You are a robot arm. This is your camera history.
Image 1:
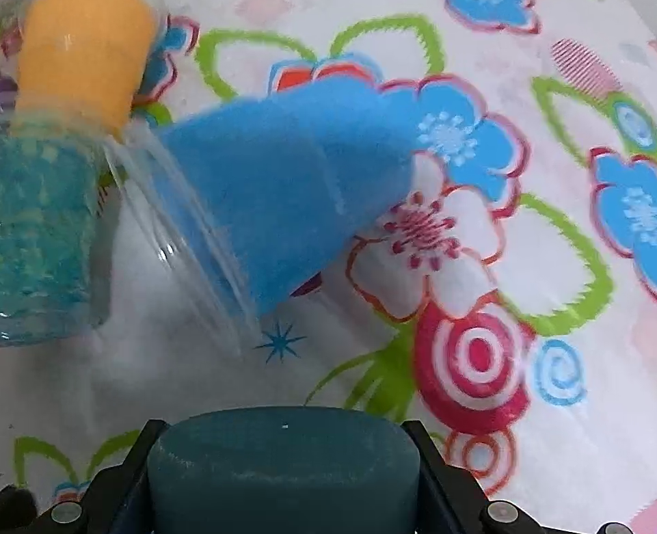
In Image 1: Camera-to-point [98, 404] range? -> Approx. 140 mm
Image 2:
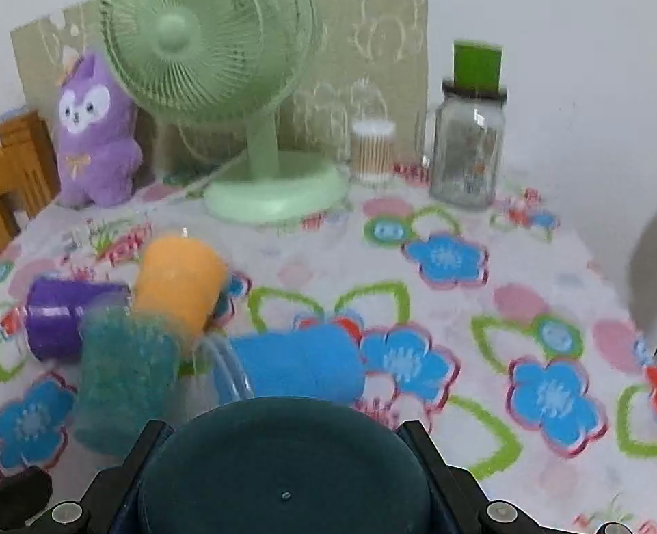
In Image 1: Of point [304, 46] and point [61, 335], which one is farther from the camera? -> Point [304, 46]
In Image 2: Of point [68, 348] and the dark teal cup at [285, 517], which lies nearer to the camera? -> The dark teal cup at [285, 517]
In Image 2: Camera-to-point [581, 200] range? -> Approx. 607 mm
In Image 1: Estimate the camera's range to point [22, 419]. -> Approx. 135 mm
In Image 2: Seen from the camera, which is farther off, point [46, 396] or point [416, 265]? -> Point [416, 265]
